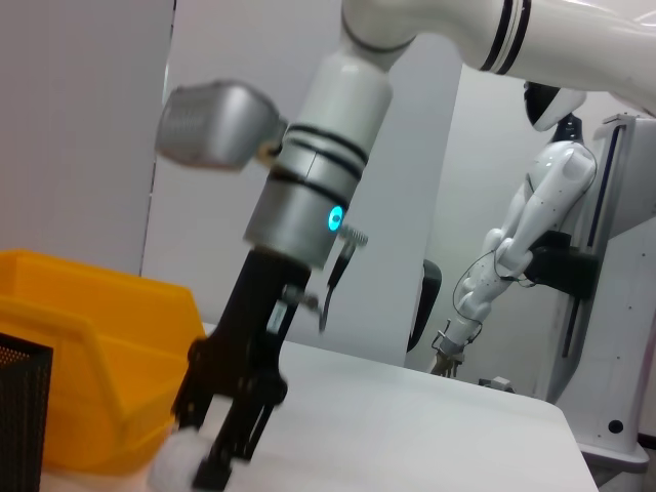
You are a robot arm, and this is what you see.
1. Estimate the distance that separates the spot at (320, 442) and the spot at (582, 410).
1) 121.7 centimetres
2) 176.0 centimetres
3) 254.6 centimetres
2
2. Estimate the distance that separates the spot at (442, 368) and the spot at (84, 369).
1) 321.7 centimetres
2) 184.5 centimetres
2
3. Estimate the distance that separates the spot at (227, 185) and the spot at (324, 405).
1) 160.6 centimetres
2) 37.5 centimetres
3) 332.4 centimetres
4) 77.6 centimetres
2
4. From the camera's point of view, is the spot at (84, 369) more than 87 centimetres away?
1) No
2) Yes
1
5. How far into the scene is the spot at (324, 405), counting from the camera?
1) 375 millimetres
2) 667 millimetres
2
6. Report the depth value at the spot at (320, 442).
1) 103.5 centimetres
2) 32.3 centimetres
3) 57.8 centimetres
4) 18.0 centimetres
3
